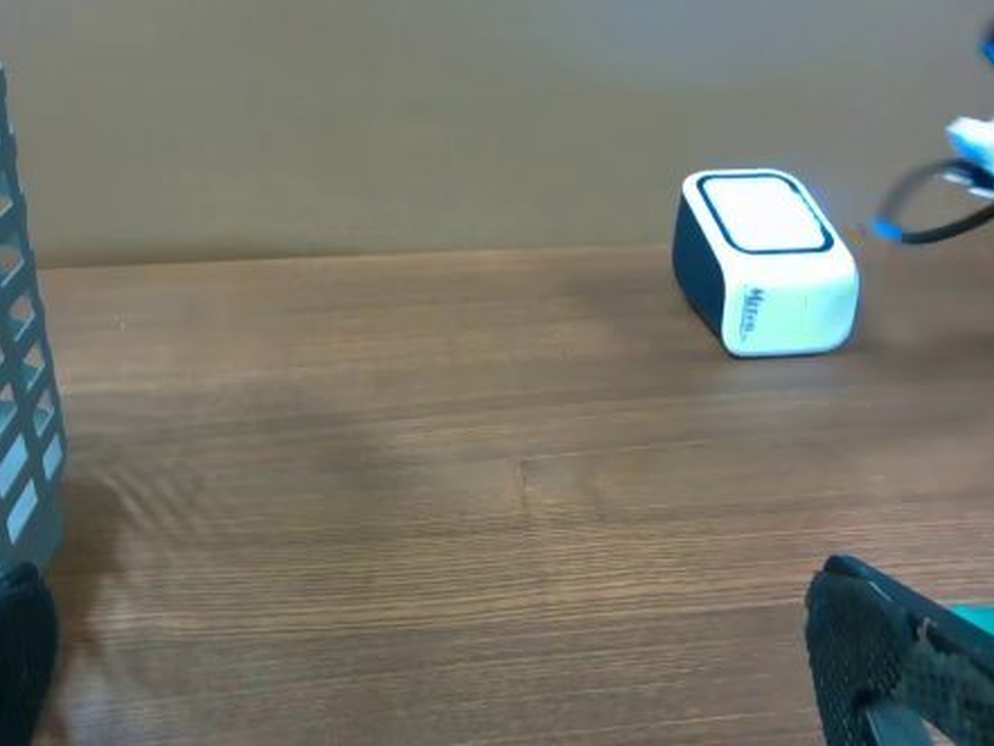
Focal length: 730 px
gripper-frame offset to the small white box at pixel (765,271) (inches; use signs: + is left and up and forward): [-7.9, -3.4, 13.8]
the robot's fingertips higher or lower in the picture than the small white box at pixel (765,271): lower
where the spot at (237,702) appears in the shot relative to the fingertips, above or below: below
